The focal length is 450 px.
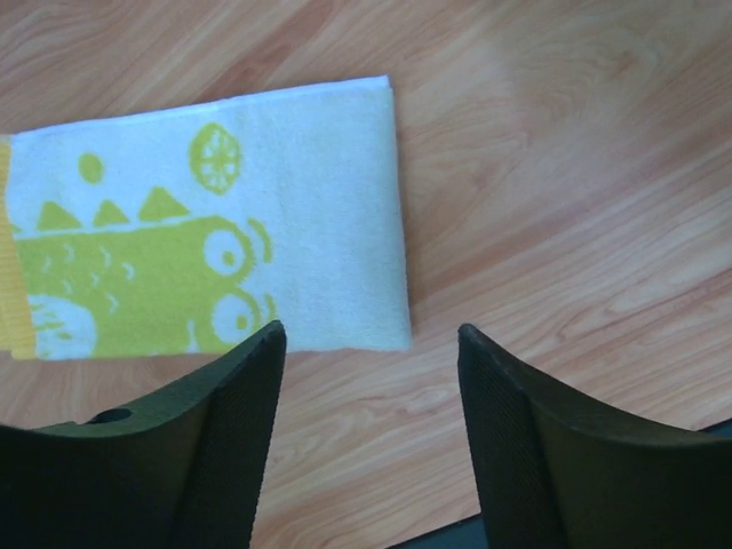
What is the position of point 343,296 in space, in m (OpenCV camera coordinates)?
(-0.015, 0.009, 0.219)

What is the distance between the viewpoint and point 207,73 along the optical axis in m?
0.223

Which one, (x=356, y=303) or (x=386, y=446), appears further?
(x=386, y=446)

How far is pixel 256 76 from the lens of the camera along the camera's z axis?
0.218 metres

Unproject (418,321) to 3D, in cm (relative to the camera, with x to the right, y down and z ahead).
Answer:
(2.3, 2.3, 23.0)

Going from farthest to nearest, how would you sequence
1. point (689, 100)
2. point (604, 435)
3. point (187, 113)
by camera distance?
point (187, 113), point (689, 100), point (604, 435)

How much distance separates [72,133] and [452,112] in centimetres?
19.5

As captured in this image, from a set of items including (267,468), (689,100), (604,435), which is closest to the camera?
(604,435)

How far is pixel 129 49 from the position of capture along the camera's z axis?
22.8 centimetres

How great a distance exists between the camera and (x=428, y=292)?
0.226 metres

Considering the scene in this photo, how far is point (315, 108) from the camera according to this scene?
7.96 inches

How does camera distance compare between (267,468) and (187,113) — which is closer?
(187,113)

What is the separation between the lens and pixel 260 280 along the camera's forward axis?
22.8cm

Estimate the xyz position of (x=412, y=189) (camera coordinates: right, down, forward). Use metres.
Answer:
(0.019, -0.043, 0.215)

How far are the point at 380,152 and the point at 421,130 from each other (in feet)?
0.079

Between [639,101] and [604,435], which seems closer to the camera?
[604,435]

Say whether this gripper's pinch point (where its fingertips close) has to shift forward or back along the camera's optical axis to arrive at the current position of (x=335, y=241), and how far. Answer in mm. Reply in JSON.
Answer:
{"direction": "forward", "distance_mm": 66}

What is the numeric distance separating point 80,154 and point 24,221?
51mm

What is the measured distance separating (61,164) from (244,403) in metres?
0.207

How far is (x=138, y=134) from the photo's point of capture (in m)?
0.223

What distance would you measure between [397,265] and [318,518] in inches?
6.74

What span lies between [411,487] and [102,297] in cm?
20.6

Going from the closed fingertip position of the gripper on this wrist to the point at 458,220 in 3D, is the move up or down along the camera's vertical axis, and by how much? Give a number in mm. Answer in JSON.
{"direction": "up", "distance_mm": 48}

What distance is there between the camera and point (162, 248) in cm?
23.6

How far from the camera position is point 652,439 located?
0.062 m

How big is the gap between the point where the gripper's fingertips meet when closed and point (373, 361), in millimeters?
95

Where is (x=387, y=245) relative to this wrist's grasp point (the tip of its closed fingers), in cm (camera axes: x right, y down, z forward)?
(0.7, -3.6, 6.0)
